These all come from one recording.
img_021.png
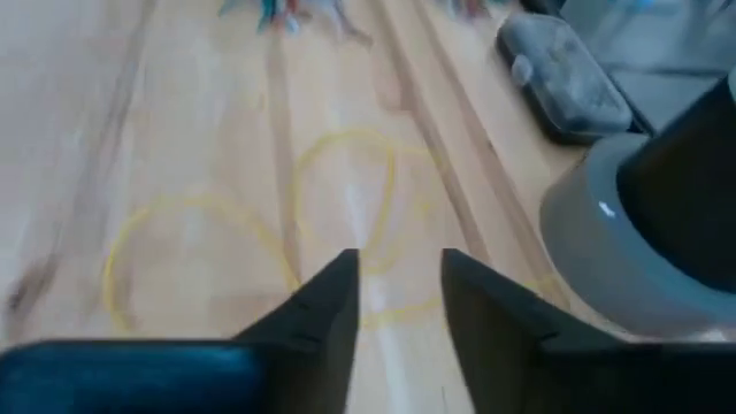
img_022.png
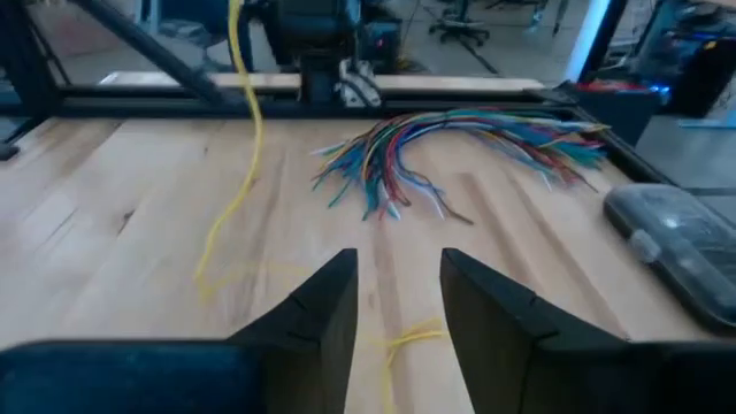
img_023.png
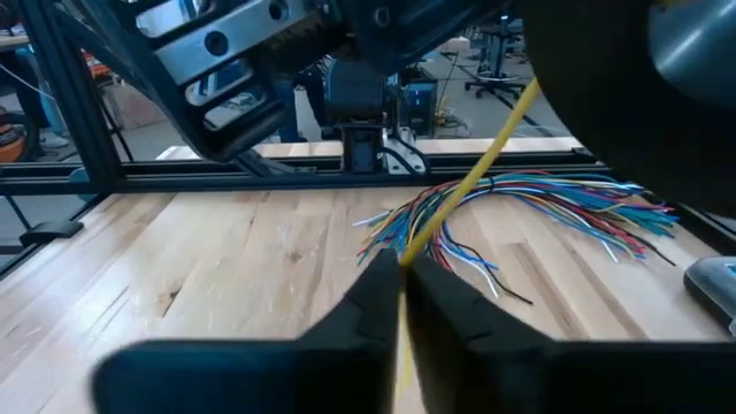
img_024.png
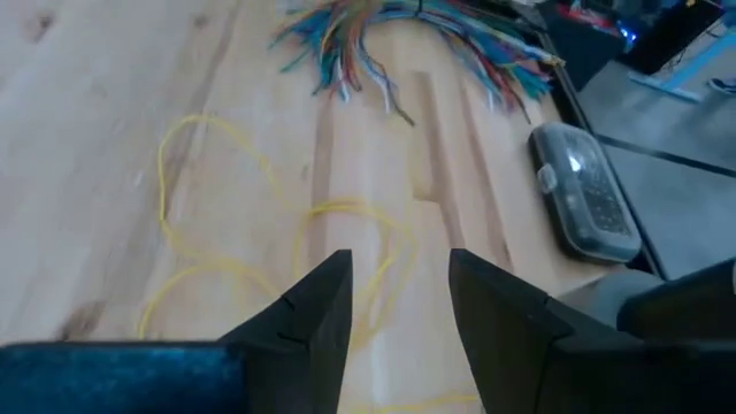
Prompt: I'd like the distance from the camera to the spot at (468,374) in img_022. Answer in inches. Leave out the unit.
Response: 3.4

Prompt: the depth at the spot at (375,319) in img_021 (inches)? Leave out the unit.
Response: 8.0

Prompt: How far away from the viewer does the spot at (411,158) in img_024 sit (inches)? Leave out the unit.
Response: 13.3

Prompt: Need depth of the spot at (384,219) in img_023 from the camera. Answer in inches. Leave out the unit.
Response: 16.9

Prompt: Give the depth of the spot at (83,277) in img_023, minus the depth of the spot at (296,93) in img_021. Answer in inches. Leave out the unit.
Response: 2.8

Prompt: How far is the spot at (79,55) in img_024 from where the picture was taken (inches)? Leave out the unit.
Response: 11.2

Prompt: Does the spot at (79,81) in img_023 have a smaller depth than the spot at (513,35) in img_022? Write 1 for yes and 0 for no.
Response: 1

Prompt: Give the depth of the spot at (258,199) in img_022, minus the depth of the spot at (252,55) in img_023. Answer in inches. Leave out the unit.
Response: 10.1

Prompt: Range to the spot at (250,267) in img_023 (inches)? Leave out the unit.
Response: 14.4

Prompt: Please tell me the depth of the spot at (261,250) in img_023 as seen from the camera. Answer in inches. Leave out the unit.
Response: 15.3

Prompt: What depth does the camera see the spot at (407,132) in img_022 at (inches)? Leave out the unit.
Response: 18.3

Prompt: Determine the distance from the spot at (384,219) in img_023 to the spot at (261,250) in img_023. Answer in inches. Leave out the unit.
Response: 5.5

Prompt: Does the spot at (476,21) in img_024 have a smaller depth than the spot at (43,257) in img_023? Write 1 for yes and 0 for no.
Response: 0

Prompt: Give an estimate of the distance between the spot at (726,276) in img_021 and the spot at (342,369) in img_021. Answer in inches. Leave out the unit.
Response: 8.6

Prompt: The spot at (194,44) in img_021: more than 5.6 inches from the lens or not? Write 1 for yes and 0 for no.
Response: 1

